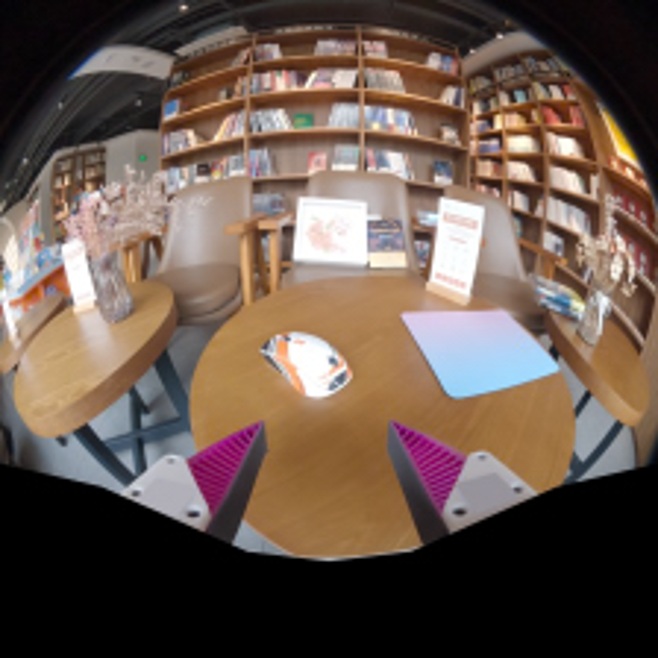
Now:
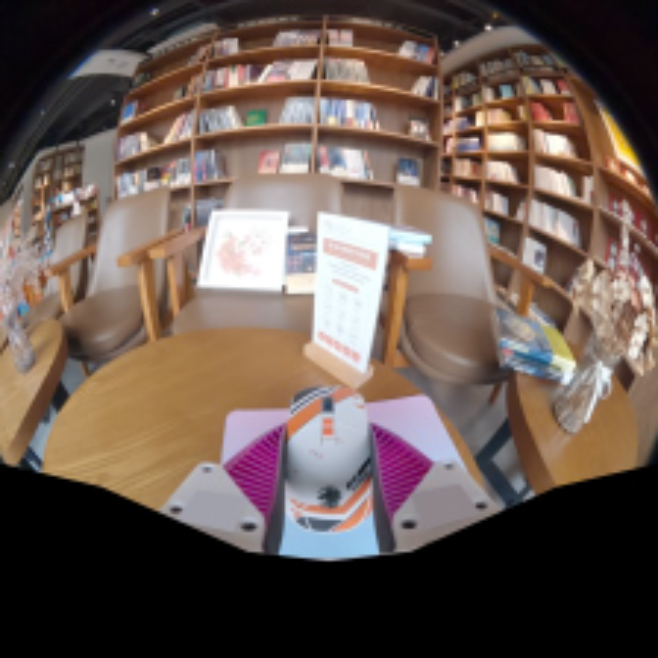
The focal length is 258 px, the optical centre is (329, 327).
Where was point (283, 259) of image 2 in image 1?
[365, 240]
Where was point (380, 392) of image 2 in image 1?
[481, 306]
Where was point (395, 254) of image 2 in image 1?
hidden
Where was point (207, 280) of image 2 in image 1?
[300, 255]
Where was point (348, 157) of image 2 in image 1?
[391, 159]
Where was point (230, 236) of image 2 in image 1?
[317, 219]
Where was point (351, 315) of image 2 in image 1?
[461, 258]
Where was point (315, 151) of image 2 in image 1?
[364, 153]
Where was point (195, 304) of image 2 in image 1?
[290, 273]
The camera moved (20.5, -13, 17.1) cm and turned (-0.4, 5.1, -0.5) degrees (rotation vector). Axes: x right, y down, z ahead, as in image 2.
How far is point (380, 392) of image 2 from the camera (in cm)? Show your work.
In image 1: (481, 306)
Lens distortion: too large to triangulate
Estimated depth ≈ 33.7 cm
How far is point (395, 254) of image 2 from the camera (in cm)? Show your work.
In image 1: hidden, so can't triangulate
Estimated depth ≈ 60.5 cm
